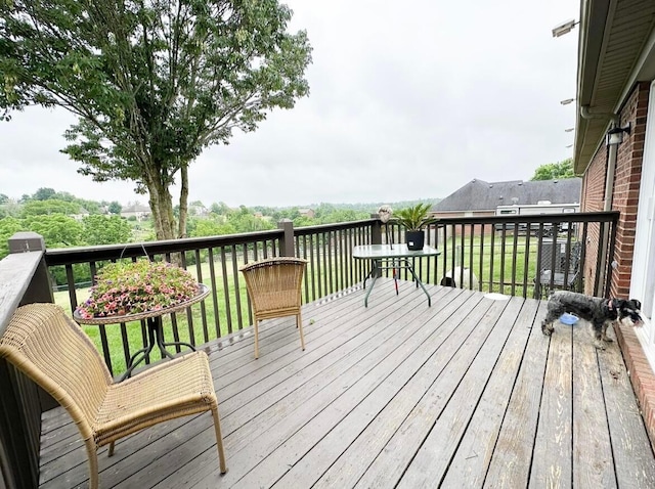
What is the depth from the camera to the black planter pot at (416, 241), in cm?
372.1
